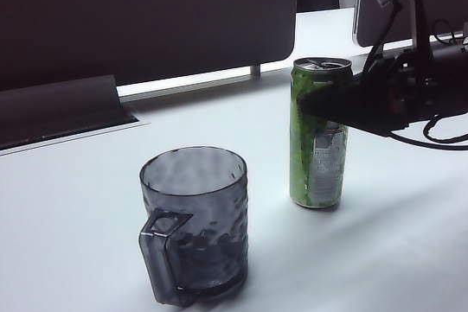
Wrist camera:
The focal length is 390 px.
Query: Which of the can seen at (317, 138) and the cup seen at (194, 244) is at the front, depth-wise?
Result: the cup
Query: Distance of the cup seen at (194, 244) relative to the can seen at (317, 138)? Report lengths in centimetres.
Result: ~15.7 centimetres
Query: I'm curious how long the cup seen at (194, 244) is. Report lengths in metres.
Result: ~0.116 metres
